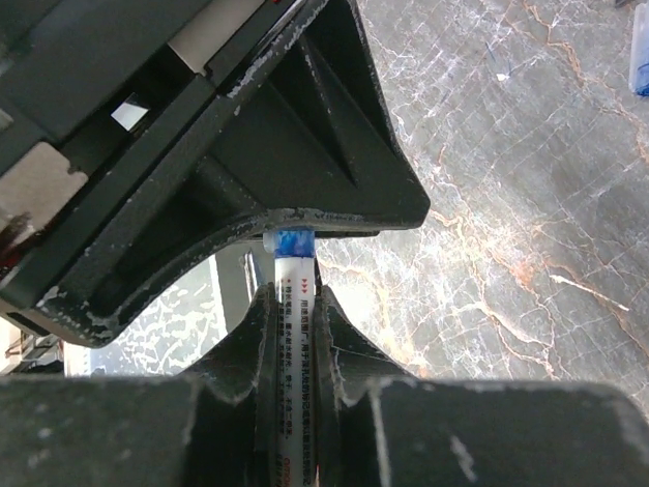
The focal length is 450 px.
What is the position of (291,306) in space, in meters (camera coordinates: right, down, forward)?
(-0.009, 0.017, 0.118)

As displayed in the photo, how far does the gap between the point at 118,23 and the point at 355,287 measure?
244 mm

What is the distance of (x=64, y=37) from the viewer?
0.226 feet

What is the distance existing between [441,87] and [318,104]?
178 mm

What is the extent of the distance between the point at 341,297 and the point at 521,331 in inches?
4.73

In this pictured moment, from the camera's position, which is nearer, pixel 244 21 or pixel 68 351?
pixel 244 21

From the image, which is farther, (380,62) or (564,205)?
(380,62)

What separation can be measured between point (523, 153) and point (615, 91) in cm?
4.6

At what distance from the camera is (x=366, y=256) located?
11.68 inches

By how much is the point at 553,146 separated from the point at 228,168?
184mm

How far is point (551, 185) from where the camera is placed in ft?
0.727

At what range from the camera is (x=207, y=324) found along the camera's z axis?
41.5 centimetres

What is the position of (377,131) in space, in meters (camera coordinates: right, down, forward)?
(0.016, -0.035, 0.140)

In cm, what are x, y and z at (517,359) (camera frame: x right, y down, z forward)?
(9.5, 5.7, 22.5)

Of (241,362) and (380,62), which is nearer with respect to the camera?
(241,362)

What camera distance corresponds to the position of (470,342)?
0.796 feet

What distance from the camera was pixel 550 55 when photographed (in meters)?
0.227

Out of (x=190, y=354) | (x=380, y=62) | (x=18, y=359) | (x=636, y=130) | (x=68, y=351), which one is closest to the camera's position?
(x=636, y=130)

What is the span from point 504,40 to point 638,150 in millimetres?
91

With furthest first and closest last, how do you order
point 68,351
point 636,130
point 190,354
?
point 68,351 → point 190,354 → point 636,130

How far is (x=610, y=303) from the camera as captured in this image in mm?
201

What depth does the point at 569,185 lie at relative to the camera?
0.216m

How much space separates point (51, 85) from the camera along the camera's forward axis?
6.9 cm
